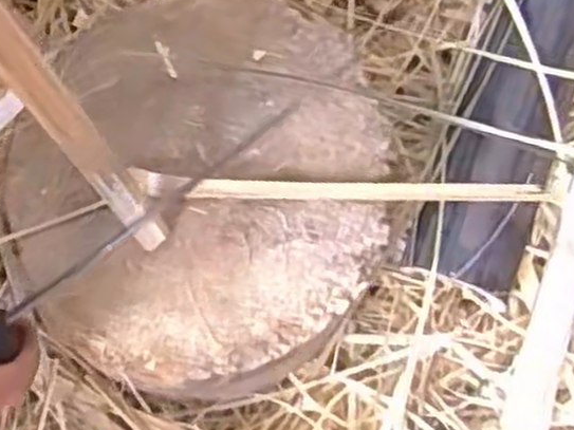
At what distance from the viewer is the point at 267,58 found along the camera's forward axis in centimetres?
53.6

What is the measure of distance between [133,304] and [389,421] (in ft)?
0.802

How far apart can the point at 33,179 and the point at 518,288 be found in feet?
1.304

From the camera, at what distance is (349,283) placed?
50.2 cm

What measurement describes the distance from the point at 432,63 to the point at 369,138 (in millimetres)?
240

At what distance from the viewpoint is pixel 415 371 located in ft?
2.171

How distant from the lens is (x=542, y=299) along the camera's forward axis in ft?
2.215

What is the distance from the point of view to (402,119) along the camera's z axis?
0.734m

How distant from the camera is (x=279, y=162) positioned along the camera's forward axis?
0.512 meters

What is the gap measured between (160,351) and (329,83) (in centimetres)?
19.4

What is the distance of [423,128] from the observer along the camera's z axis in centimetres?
72.9

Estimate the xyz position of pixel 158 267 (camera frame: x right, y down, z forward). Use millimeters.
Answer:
(-76, 31, 493)

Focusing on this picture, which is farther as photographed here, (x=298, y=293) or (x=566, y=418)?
(x=566, y=418)

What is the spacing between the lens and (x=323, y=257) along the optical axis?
49.7cm

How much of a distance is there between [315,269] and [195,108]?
0.412 feet

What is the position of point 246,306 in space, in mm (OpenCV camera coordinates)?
(-24, 54, 495)

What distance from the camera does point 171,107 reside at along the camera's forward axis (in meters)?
0.524

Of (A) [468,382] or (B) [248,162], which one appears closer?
(B) [248,162]

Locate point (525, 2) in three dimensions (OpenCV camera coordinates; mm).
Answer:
(195, -175, 714)

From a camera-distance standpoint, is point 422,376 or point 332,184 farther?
point 422,376

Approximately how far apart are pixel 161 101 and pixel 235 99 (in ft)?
0.156
